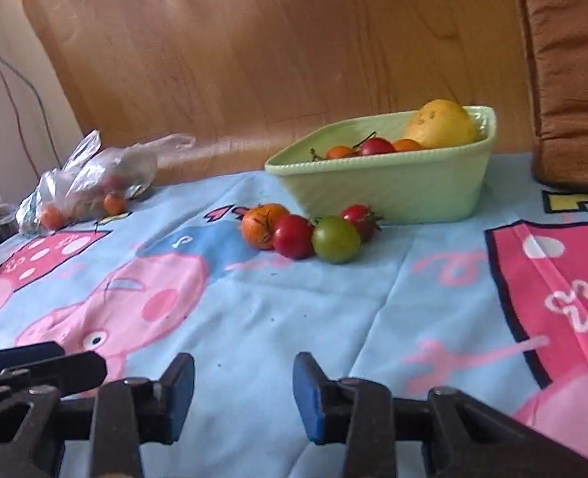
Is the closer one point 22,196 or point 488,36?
point 488,36

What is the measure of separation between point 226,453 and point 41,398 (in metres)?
0.096

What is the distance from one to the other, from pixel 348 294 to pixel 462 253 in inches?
2.84

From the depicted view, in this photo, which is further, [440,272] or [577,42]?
[577,42]

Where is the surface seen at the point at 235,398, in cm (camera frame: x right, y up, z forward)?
(-2.5, -7.1, 18.1)

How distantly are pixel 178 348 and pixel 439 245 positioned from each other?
165 mm

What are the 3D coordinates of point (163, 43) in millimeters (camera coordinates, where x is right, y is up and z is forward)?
(-179, 283, 546)

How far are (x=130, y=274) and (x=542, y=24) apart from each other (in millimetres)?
447

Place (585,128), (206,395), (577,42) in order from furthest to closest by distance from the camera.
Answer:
(585,128)
(577,42)
(206,395)

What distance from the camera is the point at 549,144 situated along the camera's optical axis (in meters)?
0.354

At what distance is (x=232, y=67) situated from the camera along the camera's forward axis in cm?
52.1

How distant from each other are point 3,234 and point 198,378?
0.706m

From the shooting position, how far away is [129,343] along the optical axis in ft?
0.800

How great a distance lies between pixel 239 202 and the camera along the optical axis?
1.398 ft

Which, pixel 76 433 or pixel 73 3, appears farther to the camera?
pixel 73 3

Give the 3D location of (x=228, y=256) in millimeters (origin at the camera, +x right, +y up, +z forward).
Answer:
(-48, -13, 315)

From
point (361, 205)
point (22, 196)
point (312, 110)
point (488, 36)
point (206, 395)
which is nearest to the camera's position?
point (206, 395)

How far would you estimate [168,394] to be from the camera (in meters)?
0.097

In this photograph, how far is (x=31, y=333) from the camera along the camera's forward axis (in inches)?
11.39

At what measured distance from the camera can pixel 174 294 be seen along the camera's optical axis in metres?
0.285

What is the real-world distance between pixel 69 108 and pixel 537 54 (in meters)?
0.768

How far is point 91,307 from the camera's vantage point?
0.956 ft

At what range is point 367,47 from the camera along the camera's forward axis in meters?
0.437
